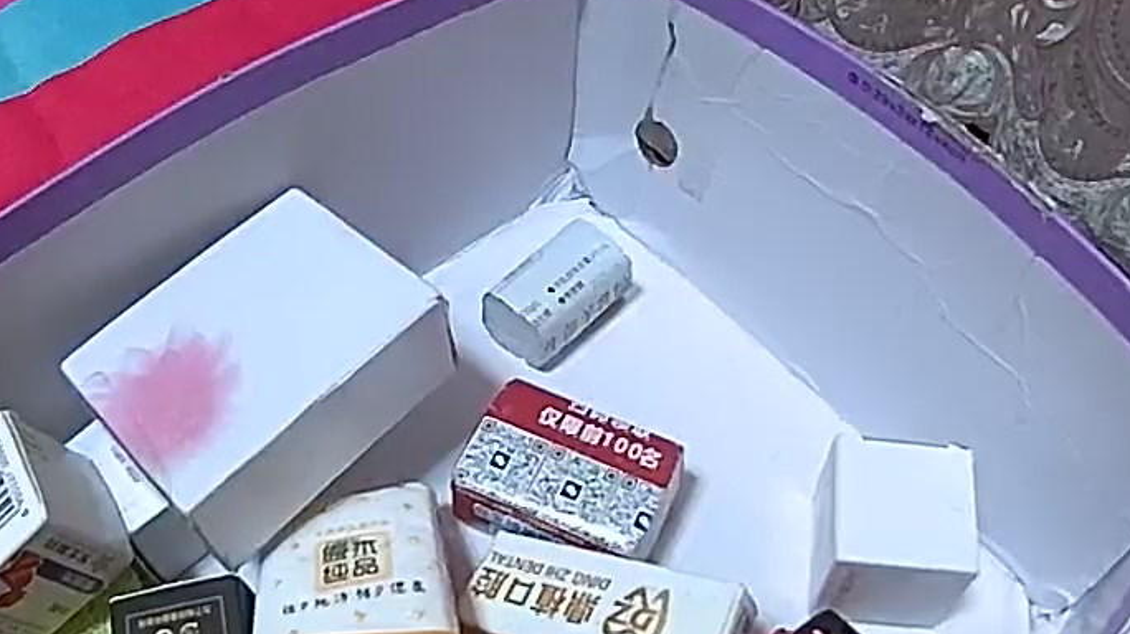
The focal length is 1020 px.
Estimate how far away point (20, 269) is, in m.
0.234
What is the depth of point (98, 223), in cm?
24.4
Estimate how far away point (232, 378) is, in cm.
25.1
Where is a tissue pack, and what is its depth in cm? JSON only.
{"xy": [362, 616], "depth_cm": 24.3}
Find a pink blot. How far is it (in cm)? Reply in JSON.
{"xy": [174, 405], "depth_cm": 24.6}
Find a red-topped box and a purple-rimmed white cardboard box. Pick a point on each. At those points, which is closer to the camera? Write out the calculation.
Red-topped box: at (572, 459), depth ~ 29.2 cm
Purple-rimmed white cardboard box: at (1091, 268), depth ~ 22.9 cm
Compare the depths: 22.9 < 29.2
Closer: purple-rimmed white cardboard box
